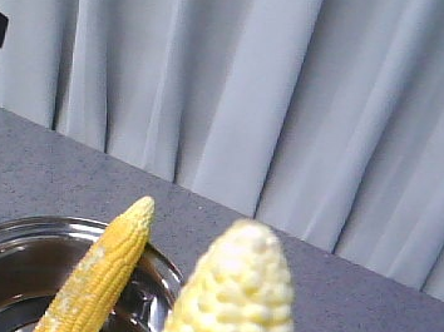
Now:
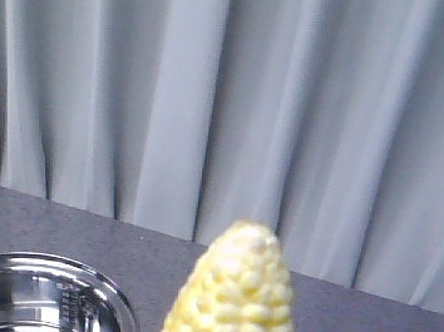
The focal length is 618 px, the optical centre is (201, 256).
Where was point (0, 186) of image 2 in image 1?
[58, 132]
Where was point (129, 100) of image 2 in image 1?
[208, 58]
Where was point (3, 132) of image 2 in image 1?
[67, 75]
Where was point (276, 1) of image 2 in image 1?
out of view
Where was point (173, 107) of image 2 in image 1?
[256, 72]
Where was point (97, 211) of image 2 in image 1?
[155, 172]
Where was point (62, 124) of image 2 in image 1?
[131, 75]
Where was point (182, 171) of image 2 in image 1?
[255, 142]
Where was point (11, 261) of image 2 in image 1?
[68, 226]
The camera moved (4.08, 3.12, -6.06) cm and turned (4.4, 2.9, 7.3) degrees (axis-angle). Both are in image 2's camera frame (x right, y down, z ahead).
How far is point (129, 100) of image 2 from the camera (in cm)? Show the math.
Same point in image 1: (208, 58)
Lens distortion: small
Without the rotation = (208, 58) rotated by (-4.4, -2.9, -7.3) degrees = (155, 111)
Shift in x = 155 - 129 = 26 px
Pixels from centre = 155 - 201 = -46 px
Depth = (focal length × move right - pixels from centre × move ahead) / shift = (618 × 4.08 - (-46) × (-6.06)) / 26 = (2521.44 - 278.76) / 26 = 2242.68 / 26 = 86.3 cm
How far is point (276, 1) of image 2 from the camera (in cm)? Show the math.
Same point in image 1: out of view, so can't triangulate
Depth by eye ≈ 75.9 cm
